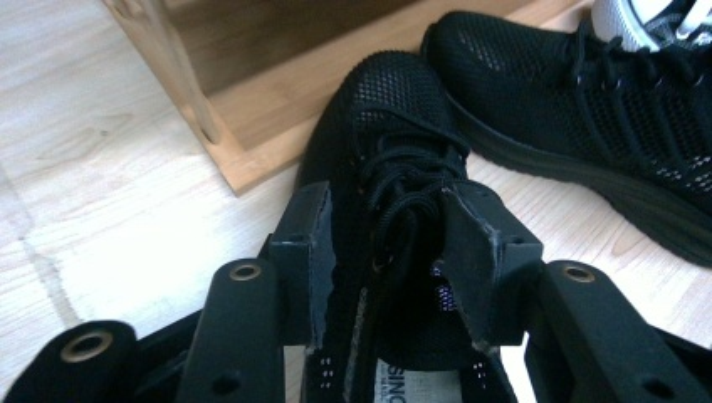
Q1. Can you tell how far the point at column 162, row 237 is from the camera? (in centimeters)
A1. 22.1

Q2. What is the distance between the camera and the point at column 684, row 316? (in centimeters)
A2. 23.5

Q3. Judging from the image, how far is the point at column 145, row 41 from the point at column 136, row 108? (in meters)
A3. 0.056

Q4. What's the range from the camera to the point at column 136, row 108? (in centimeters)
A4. 25.4

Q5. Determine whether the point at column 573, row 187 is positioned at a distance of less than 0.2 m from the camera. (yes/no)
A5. no

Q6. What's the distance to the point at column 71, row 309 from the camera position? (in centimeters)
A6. 19.9

